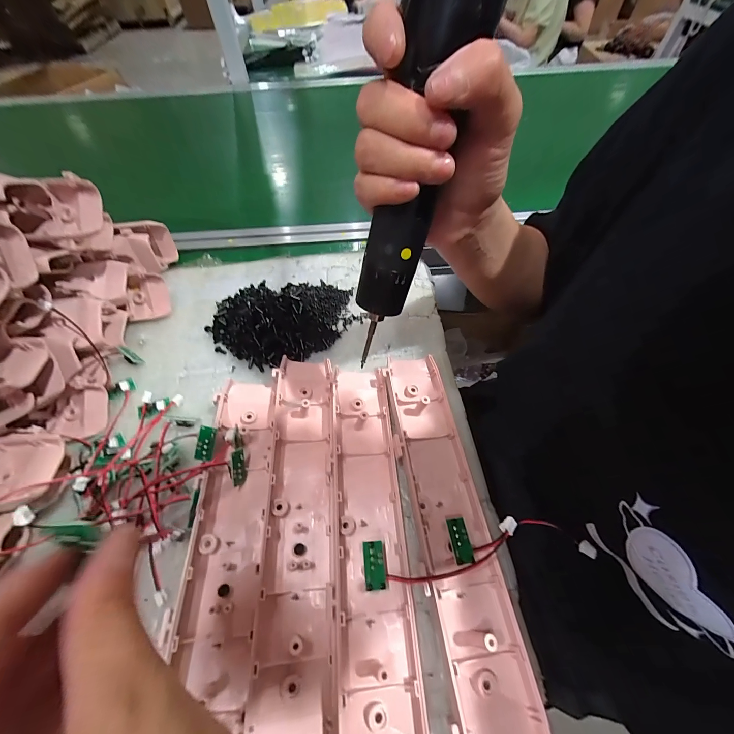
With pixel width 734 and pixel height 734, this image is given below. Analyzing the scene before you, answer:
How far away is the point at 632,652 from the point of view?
7.88 inches

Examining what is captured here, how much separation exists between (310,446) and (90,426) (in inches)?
8.08

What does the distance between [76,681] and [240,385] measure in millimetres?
242

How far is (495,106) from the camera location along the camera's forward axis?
0.143m

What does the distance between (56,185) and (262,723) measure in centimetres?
45.7

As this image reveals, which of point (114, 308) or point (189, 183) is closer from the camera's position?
point (114, 308)

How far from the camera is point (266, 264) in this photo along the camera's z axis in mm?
427

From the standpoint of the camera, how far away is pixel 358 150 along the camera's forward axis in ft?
0.526

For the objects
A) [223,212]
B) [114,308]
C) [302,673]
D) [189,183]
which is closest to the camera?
[302,673]

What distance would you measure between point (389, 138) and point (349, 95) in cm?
86.1

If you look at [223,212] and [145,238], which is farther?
[223,212]

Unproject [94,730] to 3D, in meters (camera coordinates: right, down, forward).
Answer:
(-0.068, 0.090, 0.079)

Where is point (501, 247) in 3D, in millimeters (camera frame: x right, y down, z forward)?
(104, -92, 246)

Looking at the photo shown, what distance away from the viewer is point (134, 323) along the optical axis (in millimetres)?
374

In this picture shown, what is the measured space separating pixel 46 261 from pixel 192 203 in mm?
1030

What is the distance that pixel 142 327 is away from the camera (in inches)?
14.73

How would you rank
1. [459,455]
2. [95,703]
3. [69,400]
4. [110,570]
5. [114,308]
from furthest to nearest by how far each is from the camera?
[114,308]
[69,400]
[459,455]
[110,570]
[95,703]

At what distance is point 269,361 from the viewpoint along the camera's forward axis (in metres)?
0.338

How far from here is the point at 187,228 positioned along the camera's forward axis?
1225 millimetres

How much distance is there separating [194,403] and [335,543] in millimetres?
194

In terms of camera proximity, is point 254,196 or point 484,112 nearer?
point 484,112

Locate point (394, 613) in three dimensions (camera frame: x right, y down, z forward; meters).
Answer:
(0.019, 0.170, 0.221)

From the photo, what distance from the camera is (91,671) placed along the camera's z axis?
88 millimetres
